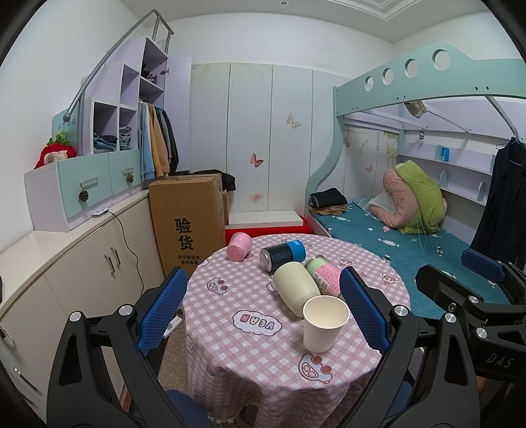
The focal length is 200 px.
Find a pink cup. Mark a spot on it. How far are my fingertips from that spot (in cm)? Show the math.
Where the fingertips would meet: pixel (263, 264), depth ≈ 13.1 cm
Pink cup: pixel (240, 246), depth ≈ 56.5 cm
Ahead = object depth − fingertip depth = 56.5 − 13.1 = 43.4 cm
Right of the fingertips ≈ -6.7 cm
Down from the fingertips ≈ 6.2 cm
Total distance = √(ahead² + right² + down²) = √(43.4² + (-6.7)² + 6.2²) = 44.3 cm
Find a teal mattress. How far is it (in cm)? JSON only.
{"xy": [358, 227], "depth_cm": 148.3}
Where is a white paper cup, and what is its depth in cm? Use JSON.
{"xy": [325, 314], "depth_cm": 29.2}
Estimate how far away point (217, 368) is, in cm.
25.9
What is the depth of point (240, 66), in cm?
154.4
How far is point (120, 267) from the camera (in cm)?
78.1
